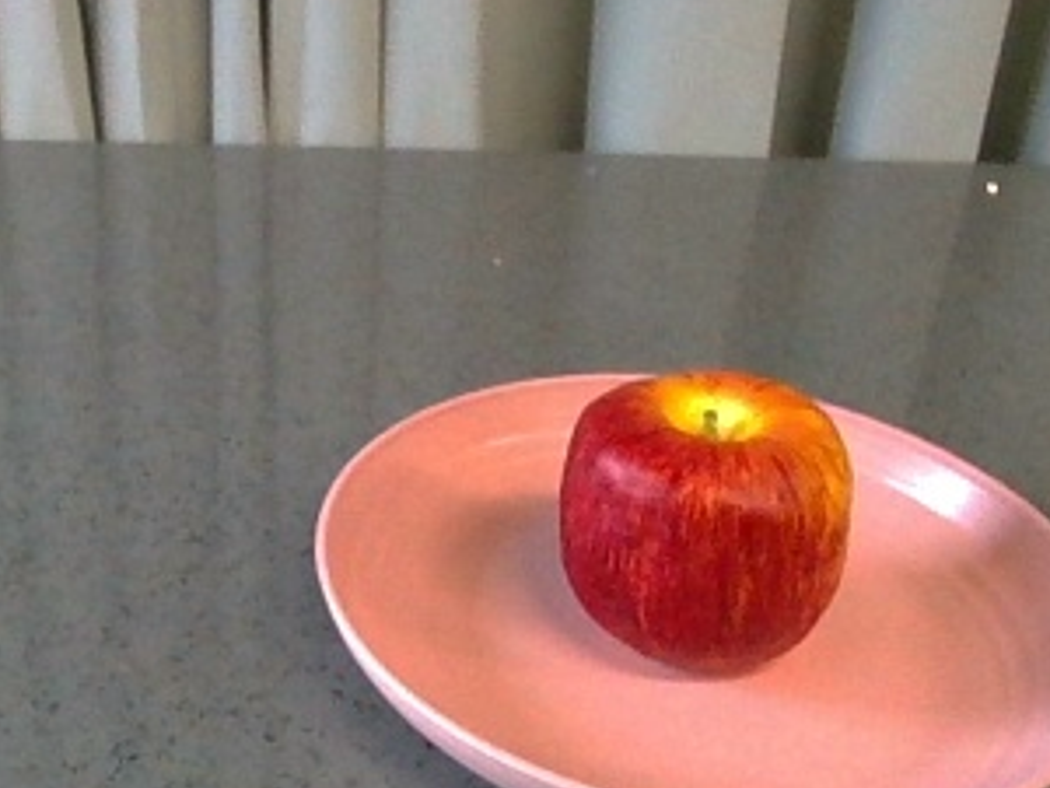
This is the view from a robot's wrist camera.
Question: Does the apple measure wider than 12 centimetres across? Format: JSON
Answer: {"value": false}

